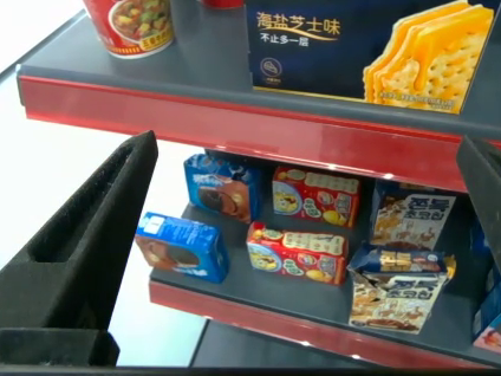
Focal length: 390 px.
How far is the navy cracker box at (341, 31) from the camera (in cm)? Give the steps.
Actual span ≈ 15.4 cm
Endpoints: (248, 31), (489, 31)
Apparent span = 489 − 248 = 241 px
Depth = focal length × actual span / apparent span = 390 × 15.4 / 241 = 24.9 cm
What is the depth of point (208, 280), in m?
0.609
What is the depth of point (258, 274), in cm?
61.3
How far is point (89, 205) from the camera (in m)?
0.097
